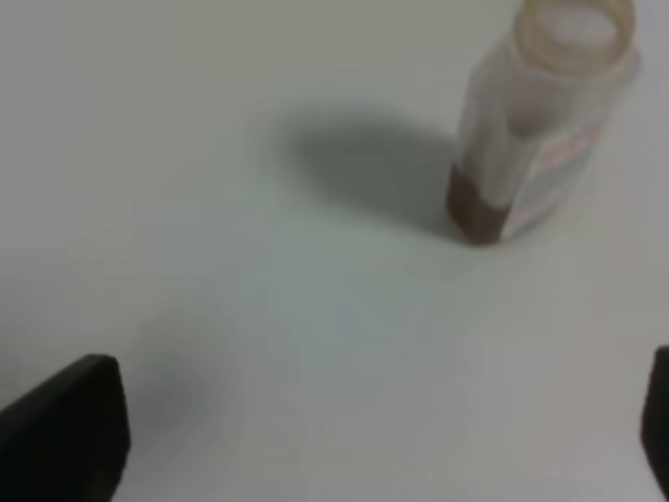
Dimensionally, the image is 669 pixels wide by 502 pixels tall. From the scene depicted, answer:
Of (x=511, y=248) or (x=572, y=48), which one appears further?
(x=511, y=248)

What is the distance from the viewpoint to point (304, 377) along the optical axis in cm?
28.0

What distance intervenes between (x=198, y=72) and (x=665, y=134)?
0.247 meters

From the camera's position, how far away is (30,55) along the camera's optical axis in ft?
1.219

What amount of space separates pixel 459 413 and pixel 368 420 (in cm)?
3.8

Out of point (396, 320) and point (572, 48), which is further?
point (396, 320)

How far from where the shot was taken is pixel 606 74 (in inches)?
7.59

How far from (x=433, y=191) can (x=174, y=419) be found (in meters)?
0.160

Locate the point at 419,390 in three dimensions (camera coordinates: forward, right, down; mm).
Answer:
(274, 37, 62)

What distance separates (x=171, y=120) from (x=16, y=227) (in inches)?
3.76

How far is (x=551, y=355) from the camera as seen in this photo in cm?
27.6

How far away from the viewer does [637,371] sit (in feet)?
0.889

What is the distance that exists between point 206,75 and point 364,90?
0.089 m

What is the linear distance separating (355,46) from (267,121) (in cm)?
6.8

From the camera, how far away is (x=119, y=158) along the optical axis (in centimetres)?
33.7

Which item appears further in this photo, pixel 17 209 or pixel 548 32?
pixel 17 209

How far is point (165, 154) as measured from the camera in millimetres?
336

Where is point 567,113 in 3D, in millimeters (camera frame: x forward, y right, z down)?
(204, 74, -43)

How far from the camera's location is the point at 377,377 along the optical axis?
27.8 centimetres

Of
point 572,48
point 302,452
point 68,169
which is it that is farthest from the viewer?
point 68,169

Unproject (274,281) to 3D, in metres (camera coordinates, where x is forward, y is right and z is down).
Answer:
(0.300, -0.028, 0.016)

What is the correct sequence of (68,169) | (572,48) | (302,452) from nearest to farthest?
(572,48), (302,452), (68,169)

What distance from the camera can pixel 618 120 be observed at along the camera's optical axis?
325 mm
